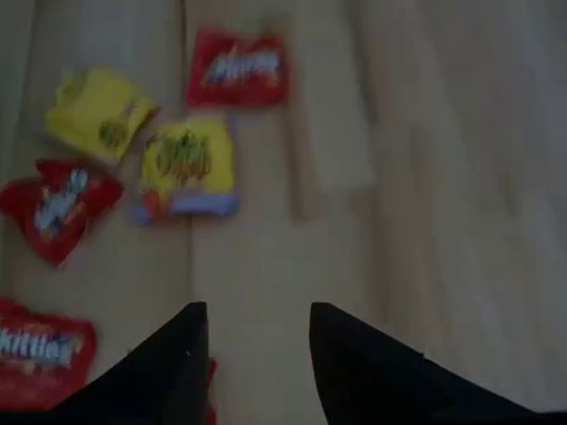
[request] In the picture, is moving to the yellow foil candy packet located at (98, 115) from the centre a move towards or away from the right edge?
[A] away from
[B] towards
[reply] [A]
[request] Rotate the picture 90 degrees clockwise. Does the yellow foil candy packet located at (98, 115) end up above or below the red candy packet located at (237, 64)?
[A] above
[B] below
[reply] [A]
